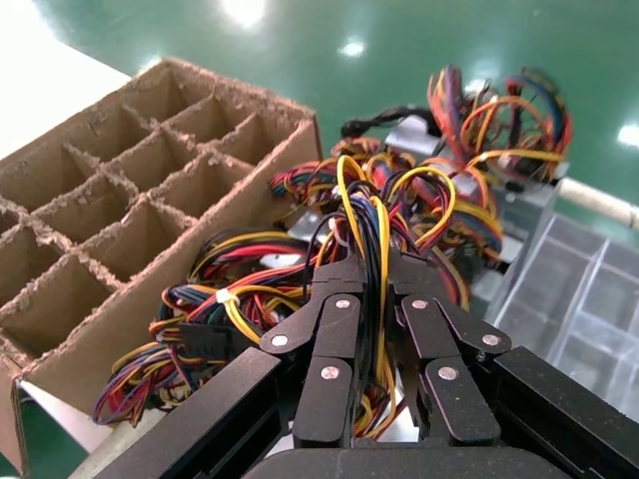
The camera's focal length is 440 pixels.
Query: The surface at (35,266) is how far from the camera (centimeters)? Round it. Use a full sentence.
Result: The surface at (35,266) sits 45 centimeters from the camera.
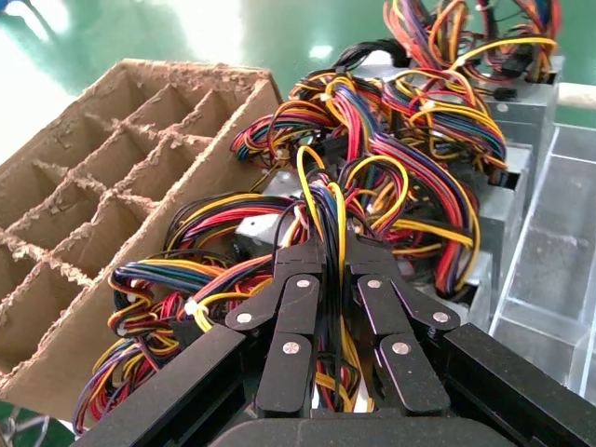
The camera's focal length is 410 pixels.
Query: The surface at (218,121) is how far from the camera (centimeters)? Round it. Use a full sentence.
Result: The surface at (218,121) sits 48 centimeters from the camera.
